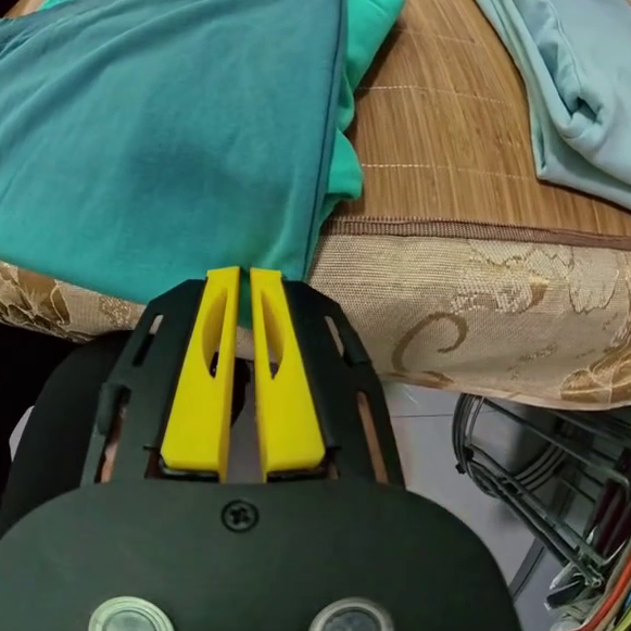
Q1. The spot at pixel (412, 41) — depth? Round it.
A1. 0.21 m

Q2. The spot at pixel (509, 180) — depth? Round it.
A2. 0.21 m

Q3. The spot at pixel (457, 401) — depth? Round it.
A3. 0.86 m

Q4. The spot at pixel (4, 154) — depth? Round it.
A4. 0.17 m

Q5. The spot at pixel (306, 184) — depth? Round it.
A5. 0.15 m

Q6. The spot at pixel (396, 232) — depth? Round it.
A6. 0.20 m

